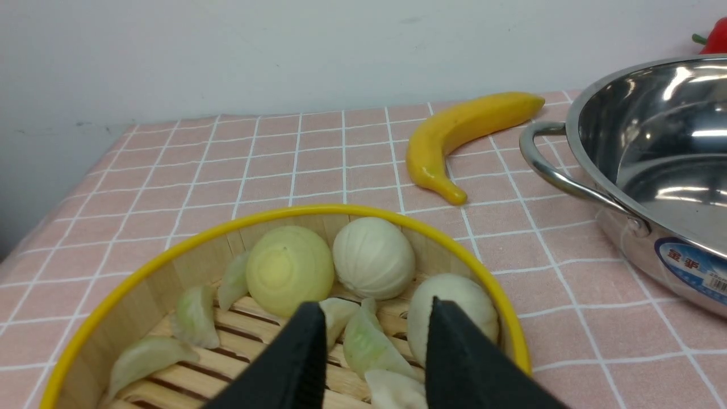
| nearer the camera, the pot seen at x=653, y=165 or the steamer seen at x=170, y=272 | steamer |
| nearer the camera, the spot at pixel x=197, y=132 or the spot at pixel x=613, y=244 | spot at pixel x=613, y=244 |
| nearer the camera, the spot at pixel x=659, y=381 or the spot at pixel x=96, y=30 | spot at pixel x=659, y=381 |
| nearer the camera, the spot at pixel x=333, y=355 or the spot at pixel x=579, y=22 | spot at pixel x=333, y=355 |
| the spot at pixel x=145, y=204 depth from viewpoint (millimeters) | 430 |
